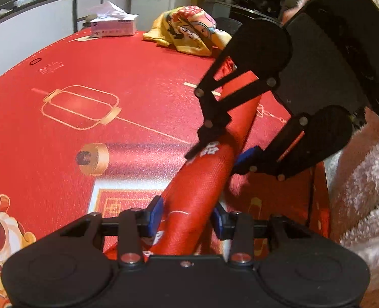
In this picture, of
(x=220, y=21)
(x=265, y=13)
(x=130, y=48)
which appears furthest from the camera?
(x=265, y=13)

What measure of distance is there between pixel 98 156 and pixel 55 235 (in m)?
0.14

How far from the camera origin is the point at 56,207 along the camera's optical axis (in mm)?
145

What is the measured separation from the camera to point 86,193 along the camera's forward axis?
163mm

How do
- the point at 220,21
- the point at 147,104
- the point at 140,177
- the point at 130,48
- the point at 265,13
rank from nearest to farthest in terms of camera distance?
1. the point at 140,177
2. the point at 147,104
3. the point at 130,48
4. the point at 220,21
5. the point at 265,13

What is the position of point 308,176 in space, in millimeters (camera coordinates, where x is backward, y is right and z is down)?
(-222, 164, 30)

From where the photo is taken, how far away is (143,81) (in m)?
0.30

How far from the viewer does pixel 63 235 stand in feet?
0.21

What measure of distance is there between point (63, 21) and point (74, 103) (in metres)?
1.37

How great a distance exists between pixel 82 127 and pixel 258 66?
21.2 centimetres

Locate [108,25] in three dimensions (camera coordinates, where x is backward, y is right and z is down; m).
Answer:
(-0.423, -0.235, -0.380)

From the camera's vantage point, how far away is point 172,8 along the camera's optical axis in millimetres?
1288

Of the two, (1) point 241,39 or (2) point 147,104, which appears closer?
(1) point 241,39

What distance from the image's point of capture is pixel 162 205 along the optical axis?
13.2 cm

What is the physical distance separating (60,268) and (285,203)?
213mm

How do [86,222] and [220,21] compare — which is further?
[220,21]

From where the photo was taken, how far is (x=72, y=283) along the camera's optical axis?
0.04m

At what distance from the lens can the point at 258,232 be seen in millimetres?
97

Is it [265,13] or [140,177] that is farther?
[265,13]

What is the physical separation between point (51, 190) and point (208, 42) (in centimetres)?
42.9

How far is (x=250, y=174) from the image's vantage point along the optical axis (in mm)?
208

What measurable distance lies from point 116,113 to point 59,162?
101 millimetres

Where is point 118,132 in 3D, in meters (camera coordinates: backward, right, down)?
(-0.218, -0.087, -0.026)
